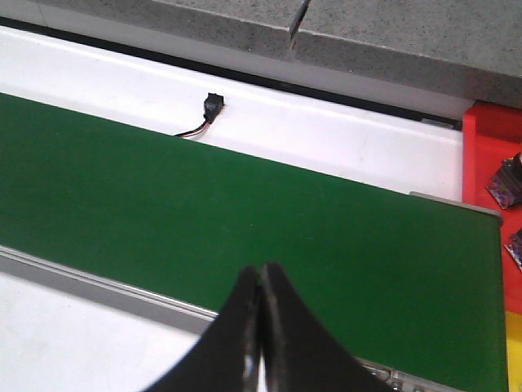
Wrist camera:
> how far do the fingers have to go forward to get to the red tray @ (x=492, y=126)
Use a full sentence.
The along-axis distance from the fingertips to the red tray works out to 0.357 m.
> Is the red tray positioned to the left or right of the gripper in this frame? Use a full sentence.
Relative to the gripper, the red tray is on the right.
